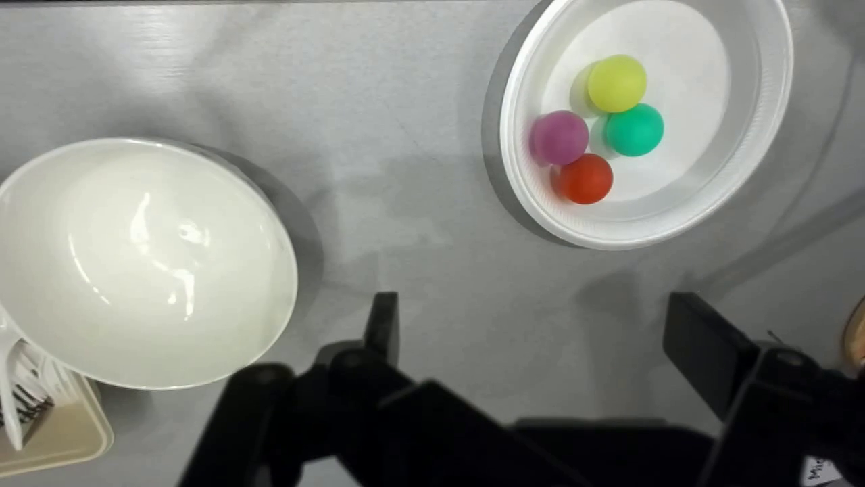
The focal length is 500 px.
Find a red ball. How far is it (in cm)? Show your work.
Pixel: (586, 174)
Opposite edges: (562, 195), (610, 166)
Size in pixels = sqrt((610 - 562)^2 + (195 - 166)^2) = 56 px
Physical size: about 4.0 cm
Depth = focal length * physical size / size in pixels = 500 * 4.0 / 56 = 35.7 cm
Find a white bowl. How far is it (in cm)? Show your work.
Pixel: (710, 46)
Opposite edges: (500, 124), (779, 124)
Size in pixels = 779 - 500 = 279 px
Physical size: about 21.6 cm
Depth = focal length * physical size / size in pixels = 500 * 21.6 / 279 = 38.7 cm
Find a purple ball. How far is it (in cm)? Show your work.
Pixel: (559, 130)
Opposite edges: (532, 130), (587, 144)
Size in pixels = sqrt((587 - 532)^2 + (144 - 130)^2) = 57 px
Physical size: about 4.2 cm
Depth = focal length * physical size / size in pixels = 500 * 4.2 / 57 = 36.8 cm
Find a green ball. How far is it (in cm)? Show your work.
Pixel: (635, 126)
Opposite edges: (627, 111), (643, 154)
Size in pixels = sqrt((643 - 627)^2 + (154 - 111)^2) = 46 px
Physical size: about 3.4 cm
Depth = focal length * physical size / size in pixels = 500 * 3.4 / 46 = 37.0 cm
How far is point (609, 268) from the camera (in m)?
0.457
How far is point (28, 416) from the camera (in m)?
0.406
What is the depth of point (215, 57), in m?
0.327
